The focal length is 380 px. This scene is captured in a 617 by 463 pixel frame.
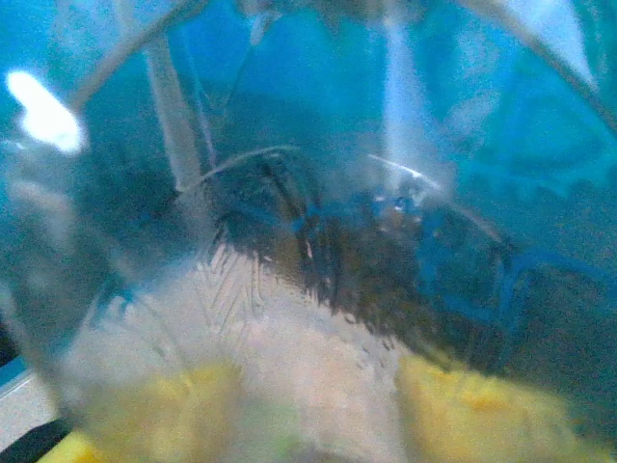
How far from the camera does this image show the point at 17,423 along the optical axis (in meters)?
0.592

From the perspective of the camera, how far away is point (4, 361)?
2.241 ft
